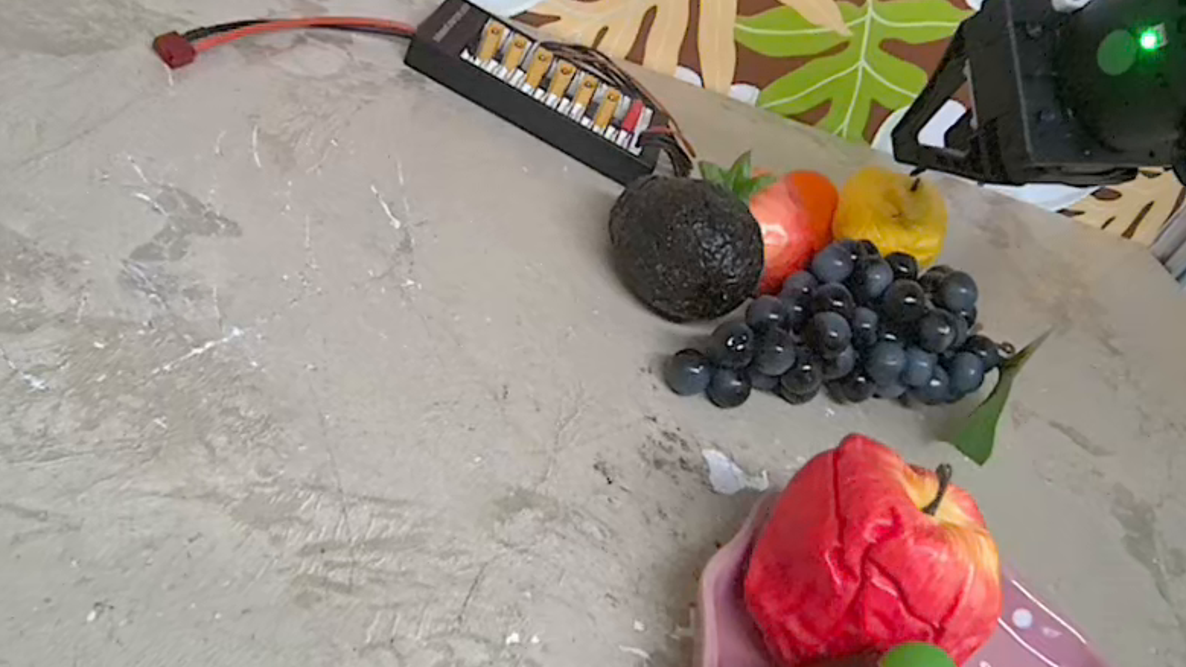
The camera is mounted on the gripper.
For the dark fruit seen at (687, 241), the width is 65 mm.
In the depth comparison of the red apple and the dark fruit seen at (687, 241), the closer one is the red apple.
